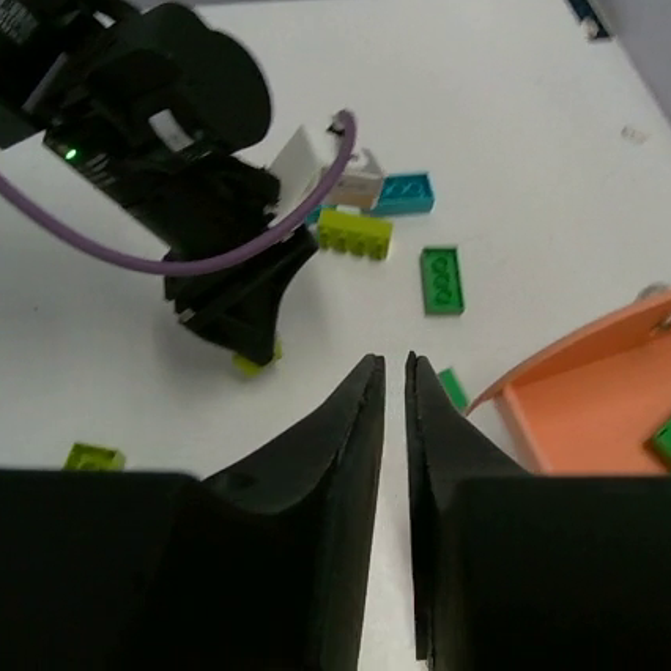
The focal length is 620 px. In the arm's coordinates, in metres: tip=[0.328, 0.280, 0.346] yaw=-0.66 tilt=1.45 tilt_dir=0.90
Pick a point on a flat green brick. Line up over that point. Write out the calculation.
Flat green brick: pixel (440, 278)
Going straight down, the gripper lands at: (340, 575)
Gap right in the image ≈ 0.068 m
Gap up in the image ≈ 0.244 m
Image right, in the arm's axes = (cos(yaw), sin(yaw)) = (cos(-0.66), sin(-0.66)) = (0.790, -0.613)
Image up, in the arm's axes = (-sin(yaw), cos(yaw)) = (0.613, 0.790)
Move = gap right × image right + gap up × image up = 0.068 × (0.790, -0.613) + 0.244 × (0.613, 0.790) = (0.203, 0.151) m
New position = tip + move = (0.328, 0.280) + (0.203, 0.151) = (0.531, 0.431) m
Distance to move = √(0.203² + 0.151²) = 0.253 m
Lined up already (within 0.02 m)? 0.253 ≥ 0.02, so no
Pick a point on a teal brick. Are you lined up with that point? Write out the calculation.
Teal brick: pixel (402, 196)
Going straight down, the gripper lands at: (340, 575)
Gap right in the image ≈ 0.030 m
Gap up in the image ≈ 0.323 m
Image right, in the arm's axes = (cos(yaw), sin(yaw)) = (cos(-0.66), sin(-0.66)) = (0.790, -0.613)
Image up, in the arm's axes = (-sin(yaw), cos(yaw)) = (0.613, 0.790)
Move = gap right × image right + gap up × image up = 0.030 × (0.790, -0.613) + 0.323 × (0.613, 0.790) = (0.222, 0.237) m
New position = tip + move = (0.328, 0.280) + (0.222, 0.237) = (0.550, 0.517) m
Distance to move = √(0.222² + 0.237²) = 0.325 m
Lined up (within 0.02 m)? 0.325 ≥ 0.02, so no
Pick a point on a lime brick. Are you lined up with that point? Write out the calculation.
Lime brick: pixel (353, 233)
Going straight down, the gripper lands at: (340, 575)
Gap right in the image ≈ -0.012 m (measured parallel to the ground, though from here the point appears right of the landing spot)
Gap up in the image ≈ 0.267 m
Image right, in the arm's axes = (cos(yaw), sin(yaw)) = (cos(-0.66), sin(-0.66)) = (0.790, -0.613)
Image up, in the arm's axes = (-sin(yaw), cos(yaw)) = (0.613, 0.790)
Move = gap right × image right + gap up × image up = -0.012 × (0.790, -0.613) + 0.267 × (0.613, 0.790) = (0.154, 0.218) m
New position = tip + move = (0.328, 0.280) + (0.154, 0.218) = (0.482, 0.498) m
Distance to move = √(0.154² + 0.218²) = 0.267 m
Lined up (within 0.02 m)? 0.267 ≥ 0.02, so no
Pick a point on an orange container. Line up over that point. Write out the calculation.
Orange container: pixel (657, 370)
Going straight down, the gripper lands at: (340, 575)
Gap right in the image ≈ 0.154 m
Gap up in the image ≈ 0.080 m
Image right, in the arm's axes = (cos(yaw), sin(yaw)) = (cos(-0.66), sin(-0.66)) = (0.790, -0.613)
Image up, in the arm's axes = (-sin(yaw), cos(yaw)) = (0.613, 0.790)
Move = gap right × image right + gap up × image up = 0.154 × (0.790, -0.613) + 0.080 × (0.613, 0.790) = (0.171, -0.031) m
New position = tip + move = (0.328, 0.280) + (0.171, -0.031) = (0.499, 0.249) m
Distance to move = √(0.171² + (-0.031)²) = 0.174 m
Lined up already (within 0.02 m)? 0.174 ≥ 0.02, so no
